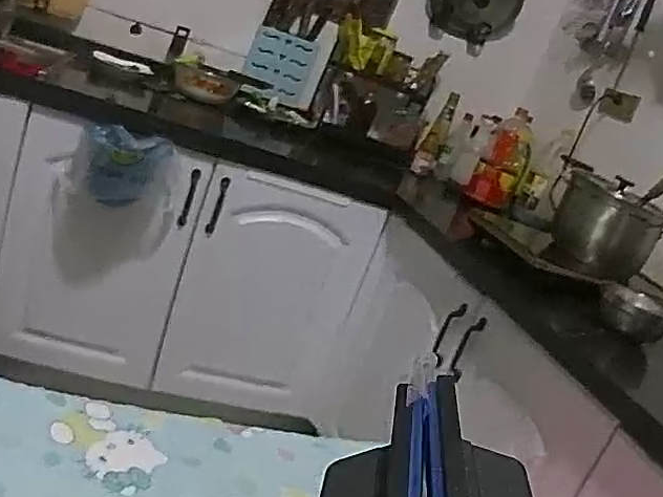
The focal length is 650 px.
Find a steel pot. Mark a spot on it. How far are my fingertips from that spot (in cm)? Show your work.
Where the fingertips would meet: pixel (412, 421), depth ≈ 13.1 cm
Steel pot: pixel (603, 232), depth ≈ 122.6 cm
Ahead = object depth - fingertip depth = 122.6 - 13.1 = 109.5 cm
Right of the fingertips ≈ 37.1 cm
Down from the fingertips ≈ -7.6 cm
Distance = √(ahead² + right² + down²) = √(109.5² + 37.1² + (-7.6)²) = 115.9 cm
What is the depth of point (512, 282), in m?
1.066
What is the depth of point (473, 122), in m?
1.887
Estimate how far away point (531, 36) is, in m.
2.010
